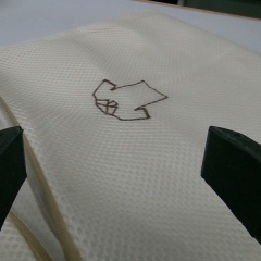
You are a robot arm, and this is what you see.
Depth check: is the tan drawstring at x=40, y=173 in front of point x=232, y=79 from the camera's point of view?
Yes.

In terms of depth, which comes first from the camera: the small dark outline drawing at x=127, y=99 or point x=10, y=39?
small dark outline drawing at x=127, y=99

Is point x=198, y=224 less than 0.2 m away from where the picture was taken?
Yes.

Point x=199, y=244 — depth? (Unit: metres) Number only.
0.131

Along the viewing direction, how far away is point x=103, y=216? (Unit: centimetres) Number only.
13.4

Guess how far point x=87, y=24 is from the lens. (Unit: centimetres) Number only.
33.8

